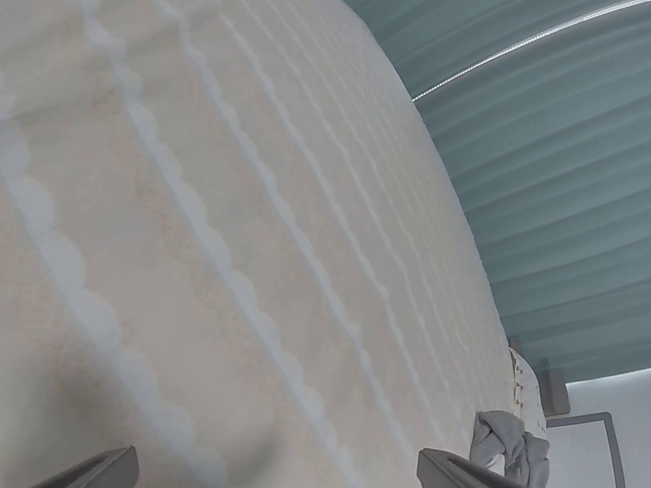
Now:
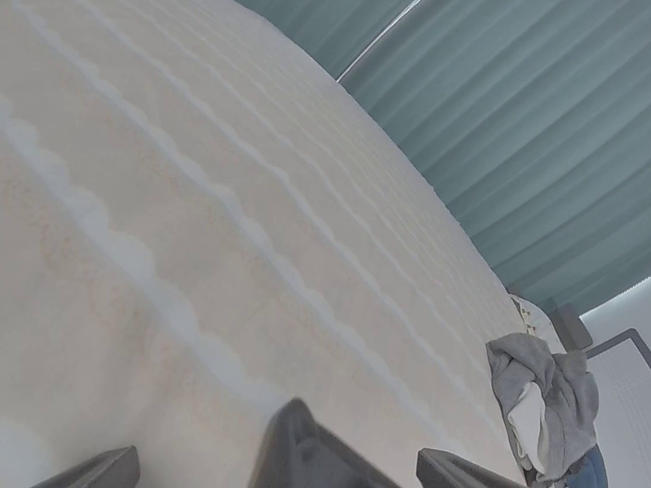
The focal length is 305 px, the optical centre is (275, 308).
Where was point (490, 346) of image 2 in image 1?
[478, 416]
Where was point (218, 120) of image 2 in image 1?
[349, 238]
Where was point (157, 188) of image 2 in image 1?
[322, 340]
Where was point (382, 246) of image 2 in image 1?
[428, 342]
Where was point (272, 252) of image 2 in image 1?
[372, 378]
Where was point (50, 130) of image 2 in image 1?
[260, 288]
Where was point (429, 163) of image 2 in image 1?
[473, 206]
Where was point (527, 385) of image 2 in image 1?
[496, 456]
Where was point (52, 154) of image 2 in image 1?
[267, 319]
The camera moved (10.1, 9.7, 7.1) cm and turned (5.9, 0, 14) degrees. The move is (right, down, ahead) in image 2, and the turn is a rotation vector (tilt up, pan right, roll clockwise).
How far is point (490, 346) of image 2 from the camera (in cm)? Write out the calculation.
Same point in image 1: (478, 416)
Lens distortion: too large to triangulate
Depth by eye ≈ 40.9 cm
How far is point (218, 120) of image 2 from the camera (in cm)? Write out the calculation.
Same point in image 1: (349, 238)
Lens distortion: too large to triangulate
Depth by eye ≈ 21.7 cm
